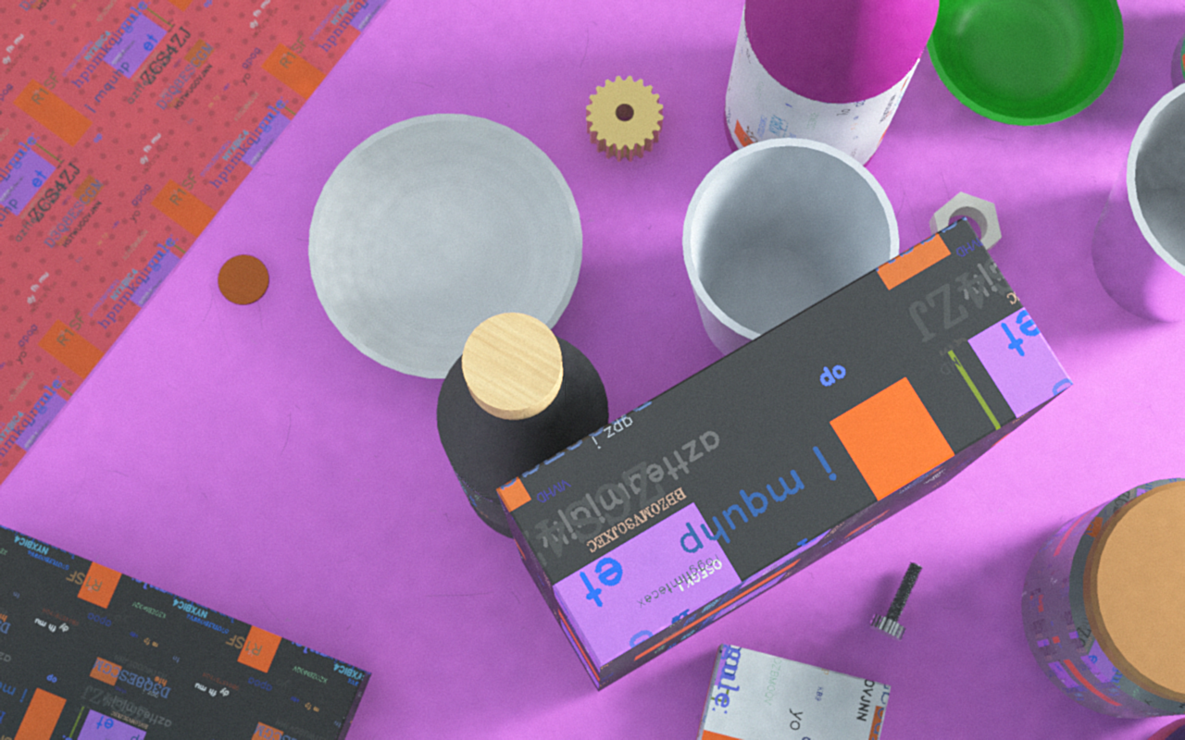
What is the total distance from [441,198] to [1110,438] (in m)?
0.30

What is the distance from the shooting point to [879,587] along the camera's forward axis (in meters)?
0.82

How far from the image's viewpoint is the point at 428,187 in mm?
847

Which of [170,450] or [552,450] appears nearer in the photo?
[552,450]

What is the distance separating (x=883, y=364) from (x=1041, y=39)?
1.012 feet

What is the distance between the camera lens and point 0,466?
1.75 metres

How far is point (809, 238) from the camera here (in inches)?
32.31

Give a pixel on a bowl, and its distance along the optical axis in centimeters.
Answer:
(442, 239), 84.3 centimeters

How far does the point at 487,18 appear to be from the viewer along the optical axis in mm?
866

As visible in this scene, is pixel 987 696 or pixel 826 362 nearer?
pixel 826 362

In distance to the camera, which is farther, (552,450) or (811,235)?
(811,235)

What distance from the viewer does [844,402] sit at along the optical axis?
604 mm

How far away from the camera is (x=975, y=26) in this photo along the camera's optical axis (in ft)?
2.83

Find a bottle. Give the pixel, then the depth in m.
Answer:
[514, 407], 0.599 m

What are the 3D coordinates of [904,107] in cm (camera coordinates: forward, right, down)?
(85.8, 13.4, -11.3)

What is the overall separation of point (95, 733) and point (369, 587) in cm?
12.2

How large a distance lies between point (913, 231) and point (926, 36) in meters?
0.15

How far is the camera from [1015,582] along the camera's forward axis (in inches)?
32.25

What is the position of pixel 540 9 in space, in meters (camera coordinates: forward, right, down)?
(0.867, -0.023, -0.157)
